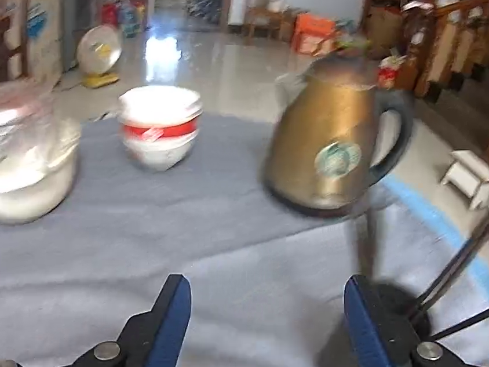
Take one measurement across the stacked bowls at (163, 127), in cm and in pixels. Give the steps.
True size ≈ 11.7 cm
Endpoints: (120, 127), (199, 127)
Size in the image = 199 − 120 = 79 px
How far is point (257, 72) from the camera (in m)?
3.01
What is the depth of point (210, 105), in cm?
227.3
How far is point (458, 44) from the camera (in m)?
2.69
